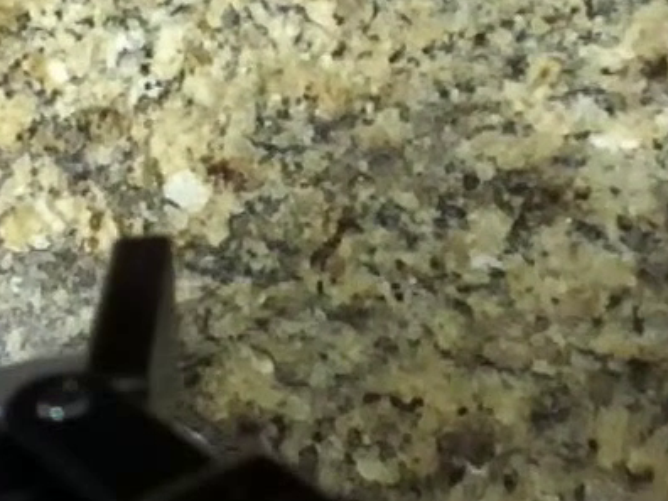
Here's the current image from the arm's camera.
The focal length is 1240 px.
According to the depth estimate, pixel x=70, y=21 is 42.6 centimetres from the camera.
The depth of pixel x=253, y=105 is 40.6 centimetres.
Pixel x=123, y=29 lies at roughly 42.0 centimetres from the camera.
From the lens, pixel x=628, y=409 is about 37.2 centimetres away.
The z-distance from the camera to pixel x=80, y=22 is 42.5 centimetres.
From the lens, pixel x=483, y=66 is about 38.6 centimetres away.
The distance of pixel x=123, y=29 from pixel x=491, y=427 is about 18.1 centimetres.
